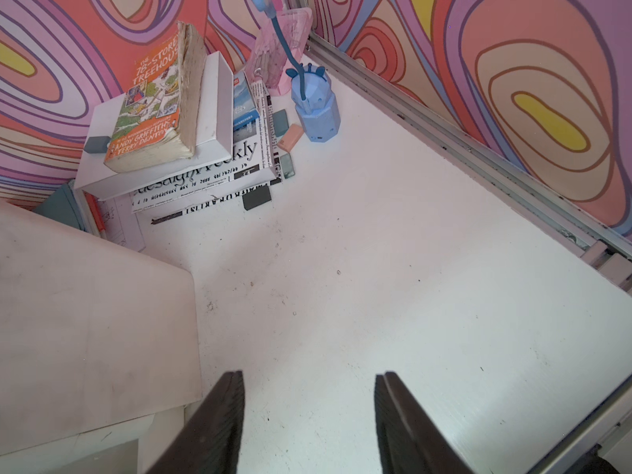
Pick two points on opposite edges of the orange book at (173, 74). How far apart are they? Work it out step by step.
Real span ≈ 21.5 cm
Edge pixels: (145, 167), (189, 24)
Span in pixels = √((189 − 145)² + (167 − 24)²) = 150 px
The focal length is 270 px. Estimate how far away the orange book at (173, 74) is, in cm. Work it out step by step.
Distance = focal length × real span ÷ span in pixels = 270 × 21.5 ÷ 150 = 38.7 cm
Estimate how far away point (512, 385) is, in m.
0.269
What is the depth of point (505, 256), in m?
0.308
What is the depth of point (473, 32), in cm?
30.5
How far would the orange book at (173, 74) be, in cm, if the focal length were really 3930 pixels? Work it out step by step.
Distance = focal length × real span ÷ span in pixels = 3930 × 21.5 ÷ 150 = 563.3 cm
